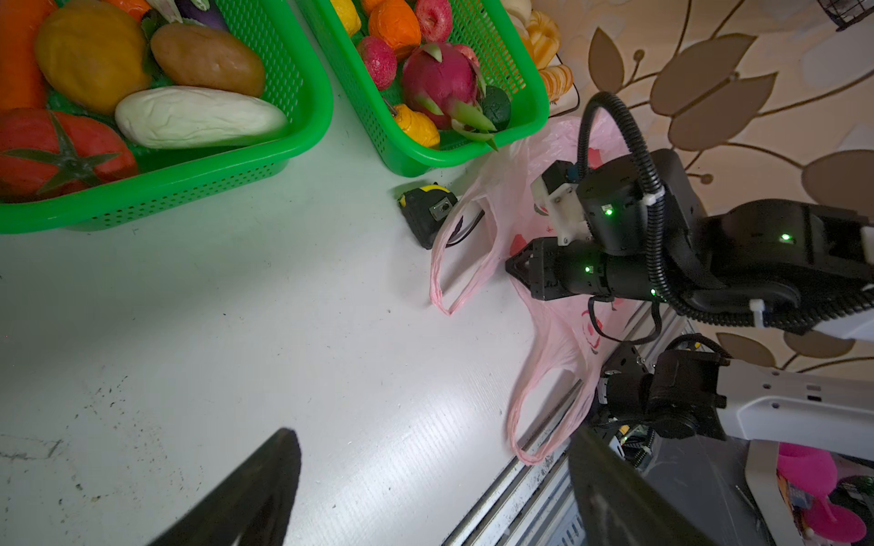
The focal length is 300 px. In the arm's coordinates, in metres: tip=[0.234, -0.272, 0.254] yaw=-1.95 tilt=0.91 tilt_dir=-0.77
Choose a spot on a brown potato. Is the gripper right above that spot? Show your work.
Brown potato: pixel (201, 55)
Where the gripper would land: (323, 411)
Gap right in the image ~ -0.145 m
Gap up in the image ~ 0.280 m
Image right, in the arm's axes = (cos(yaw), sin(yaw)) = (cos(-1.95), sin(-1.95)) = (-0.370, -0.929)
Image up, in the arm's axes = (-sin(yaw), cos(yaw)) = (0.929, -0.370)
Move = gap right * image right + gap up * image up = -0.145 * (-0.370, -0.929) + 0.280 * (0.929, -0.370) = (0.314, 0.031) m
Goal = tip + move = (0.234, -0.272) + (0.314, 0.031) = (0.548, -0.241) m
Distance to move = sqrt(0.314**2 + 0.031**2) = 0.316 m
Lined up (within 0.02 m)? 0.316 >= 0.02, so no
